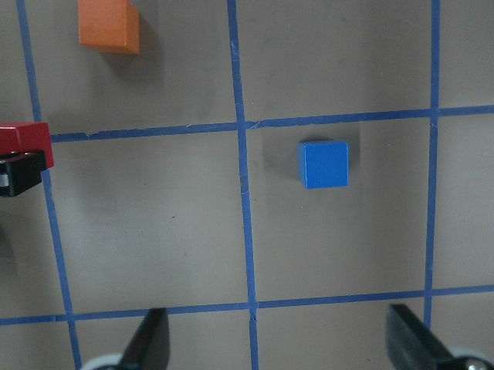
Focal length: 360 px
* **move to the red block at (19, 136) in tool frame:** Left 0.230 m / up 0.083 m / forward 0.189 m.
* **the blue block at (323, 159) vertical displacement from fingertip boresight, wrist camera:** Up 0.059 m.
* **remaining stroke from fingertips to the blue block at (323, 159):** 0.245 m.
* **the blue block at (323, 159) horizontal side vs hand:** Right.
